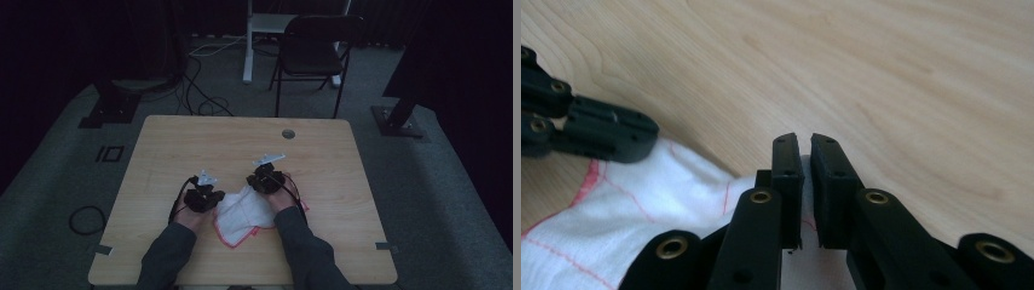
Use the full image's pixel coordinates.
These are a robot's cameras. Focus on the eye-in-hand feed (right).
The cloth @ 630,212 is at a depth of 16.2 centimeters.
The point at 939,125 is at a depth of 17.1 centimeters.
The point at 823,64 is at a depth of 20.6 centimeters.
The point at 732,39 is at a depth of 23.1 centimeters.
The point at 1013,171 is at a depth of 15.3 centimeters.
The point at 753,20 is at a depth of 24.0 centimeters.
